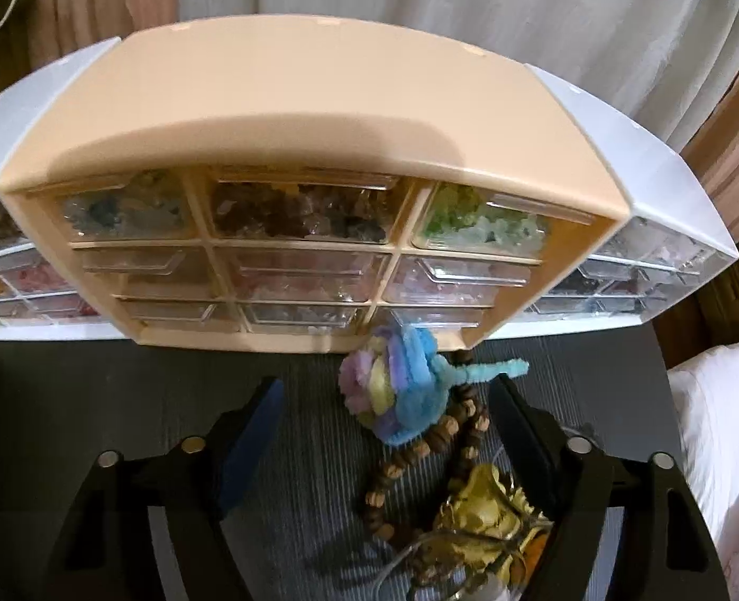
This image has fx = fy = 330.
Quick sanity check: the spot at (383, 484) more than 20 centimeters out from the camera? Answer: No
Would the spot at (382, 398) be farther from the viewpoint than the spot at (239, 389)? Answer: No
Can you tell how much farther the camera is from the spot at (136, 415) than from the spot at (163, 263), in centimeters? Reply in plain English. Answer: It's 4 centimeters farther away.
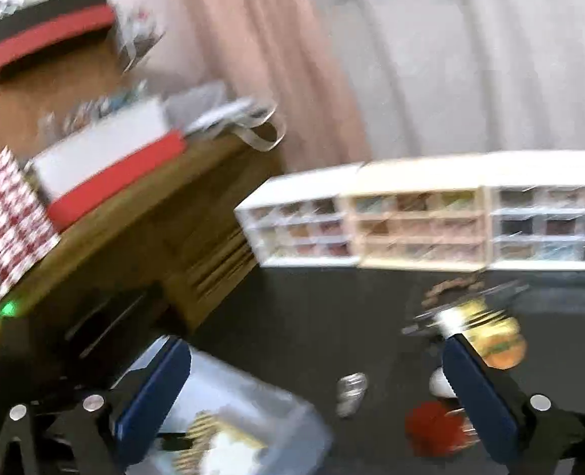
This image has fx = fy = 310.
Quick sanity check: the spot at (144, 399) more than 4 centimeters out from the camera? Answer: Yes
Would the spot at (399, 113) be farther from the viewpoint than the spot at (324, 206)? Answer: Yes
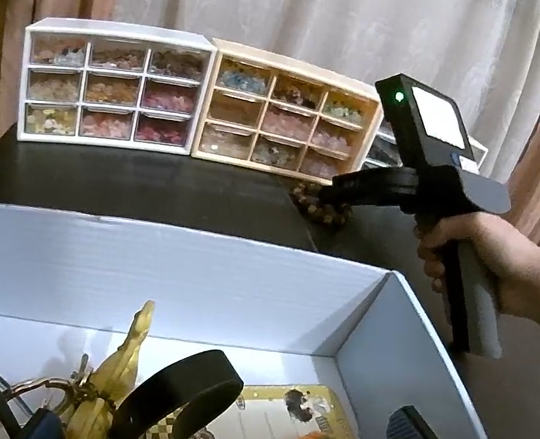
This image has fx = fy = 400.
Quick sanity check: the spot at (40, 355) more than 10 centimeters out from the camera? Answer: Yes
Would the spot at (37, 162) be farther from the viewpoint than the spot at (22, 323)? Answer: Yes
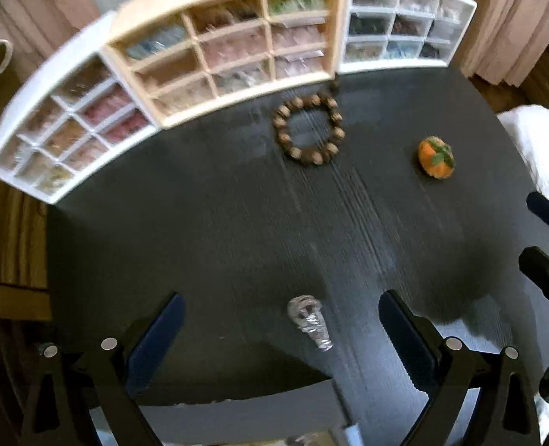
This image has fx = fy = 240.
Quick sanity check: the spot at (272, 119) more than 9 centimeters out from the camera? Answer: Yes
